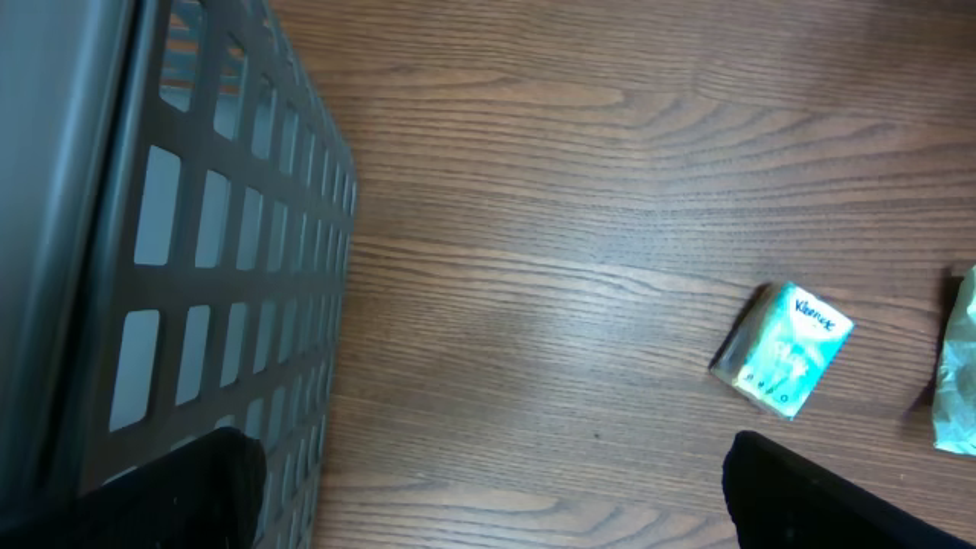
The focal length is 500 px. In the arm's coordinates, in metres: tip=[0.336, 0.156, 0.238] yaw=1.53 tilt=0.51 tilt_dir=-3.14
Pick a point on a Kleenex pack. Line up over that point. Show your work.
Kleenex pack: pixel (790, 334)
Where the gripper would land: (496, 343)
Gap right in the picture ≈ 0.183 m
Gap up in the picture ≈ 0.009 m
Picture right, in the arm's axes = (cos(yaw), sin(yaw)) = (cos(1.53), sin(1.53)) = (0.041, 0.999)
Picture up, in the arm's axes = (-sin(yaw), cos(yaw)) = (-0.999, 0.041)
Move = gap right × picture right + gap up × picture up = 0.183 × (0.041, 0.999) + 0.009 × (-0.999, 0.041) = (-0.001, 0.183) m
Target = tip + move = (0.336, 0.156) + (-0.001, 0.183) = (0.335, 0.339) m
Length of the move = √((-0.001)² + 0.183²) = 0.183 m
Already lined up (within 0.02 m)? 0.183 ≥ 0.02, so no
